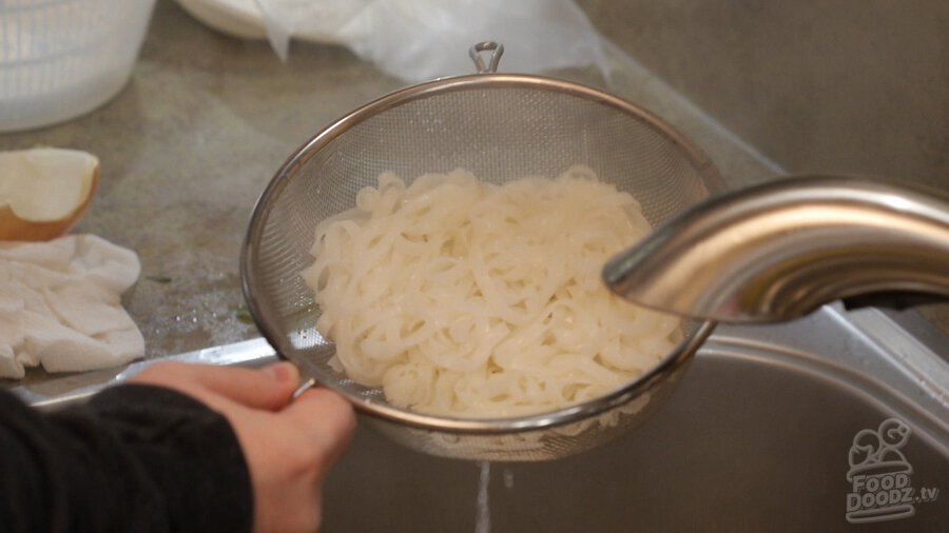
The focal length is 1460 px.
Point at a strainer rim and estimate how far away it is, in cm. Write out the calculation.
Location: (471, 422)
Opposite edges: (256, 203), (712, 326)
Size in pixels = sqrt((712 - 256)^2 + (326 - 203)^2) = 472 px
True size: about 19.8 cm
Distance from the camera = focal length * true size / size in pixels = 1460 * 19.8 / 472 = 61.2 cm
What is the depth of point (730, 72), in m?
0.904
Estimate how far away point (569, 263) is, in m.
0.667
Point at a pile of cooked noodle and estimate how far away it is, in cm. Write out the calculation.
Location: (483, 293)
Opposite edges: (306, 280), (676, 318)
Size in pixels = sqrt((676 - 306)^2 + (318 - 280)^2) = 372 px
True size: about 16.8 cm
Distance from the camera = focal length * true size / size in pixels = 1460 * 16.8 / 372 = 65.9 cm
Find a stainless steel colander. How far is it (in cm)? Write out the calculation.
Location: (495, 153)
Opposite edges: (246, 288), (710, 165)
Size in pixels = sqrt((710 - 246)^2 + (288 - 165)^2) = 480 px
True size: about 23.0 cm
Distance from the camera = focal length * true size / size in pixels = 1460 * 23.0 / 480 = 70.0 cm
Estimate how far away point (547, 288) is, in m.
0.660
